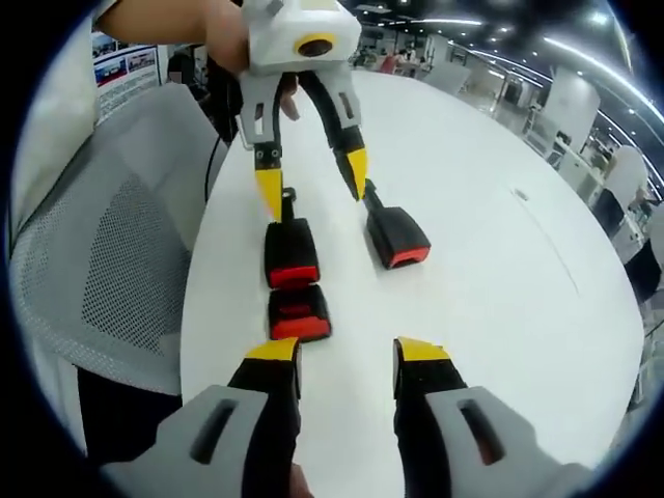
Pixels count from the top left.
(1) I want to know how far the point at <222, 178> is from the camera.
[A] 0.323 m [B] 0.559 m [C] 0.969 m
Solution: [A] 0.323 m
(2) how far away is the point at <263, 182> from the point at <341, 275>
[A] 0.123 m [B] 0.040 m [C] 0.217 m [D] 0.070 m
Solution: [A] 0.123 m
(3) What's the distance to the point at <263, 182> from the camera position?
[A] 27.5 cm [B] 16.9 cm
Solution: [B] 16.9 cm
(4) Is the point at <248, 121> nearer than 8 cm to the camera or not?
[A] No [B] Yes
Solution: [A] No
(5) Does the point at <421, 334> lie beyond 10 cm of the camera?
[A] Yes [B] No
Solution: [A] Yes
